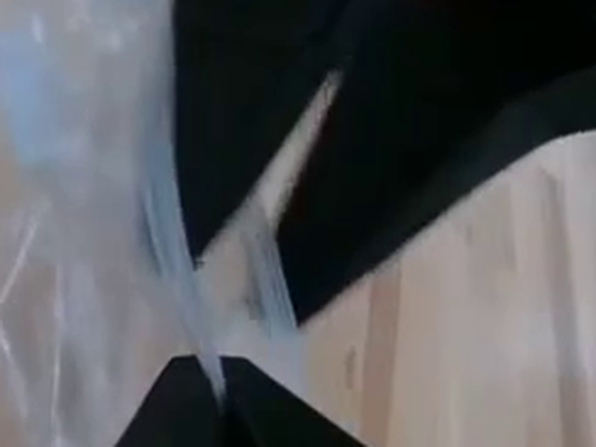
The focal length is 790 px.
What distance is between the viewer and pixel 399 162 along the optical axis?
0.151m

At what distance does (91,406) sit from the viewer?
0.223 m

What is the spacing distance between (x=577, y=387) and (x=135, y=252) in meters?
0.232

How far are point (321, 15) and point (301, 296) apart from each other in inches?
2.18

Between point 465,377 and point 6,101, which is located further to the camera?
point 465,377

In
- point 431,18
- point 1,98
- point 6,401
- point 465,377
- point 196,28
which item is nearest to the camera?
point 196,28

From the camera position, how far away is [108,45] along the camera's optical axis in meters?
0.293

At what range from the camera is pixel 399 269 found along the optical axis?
346 millimetres

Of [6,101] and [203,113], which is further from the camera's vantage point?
[6,101]

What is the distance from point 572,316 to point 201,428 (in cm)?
36.5

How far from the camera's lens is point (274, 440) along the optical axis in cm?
7.8

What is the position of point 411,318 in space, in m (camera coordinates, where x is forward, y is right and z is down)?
(0.337, 0.044, 0.039)

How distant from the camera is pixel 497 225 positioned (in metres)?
0.411

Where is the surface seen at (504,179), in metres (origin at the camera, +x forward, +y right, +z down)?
(0.436, 0.101, -0.021)

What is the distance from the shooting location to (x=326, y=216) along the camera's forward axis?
15.4cm

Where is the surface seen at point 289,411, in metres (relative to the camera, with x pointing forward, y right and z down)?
(0.086, -0.001, 0.020)

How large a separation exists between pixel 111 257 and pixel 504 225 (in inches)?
8.95

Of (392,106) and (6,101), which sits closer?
(392,106)

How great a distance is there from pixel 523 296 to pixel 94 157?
0.737 feet

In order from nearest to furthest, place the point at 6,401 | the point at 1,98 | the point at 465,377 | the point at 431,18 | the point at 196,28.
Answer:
the point at 196,28
the point at 431,18
the point at 6,401
the point at 1,98
the point at 465,377

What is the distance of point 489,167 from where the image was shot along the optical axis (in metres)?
0.152

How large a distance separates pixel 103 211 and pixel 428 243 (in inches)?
6.47

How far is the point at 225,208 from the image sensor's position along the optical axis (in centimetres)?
13.0
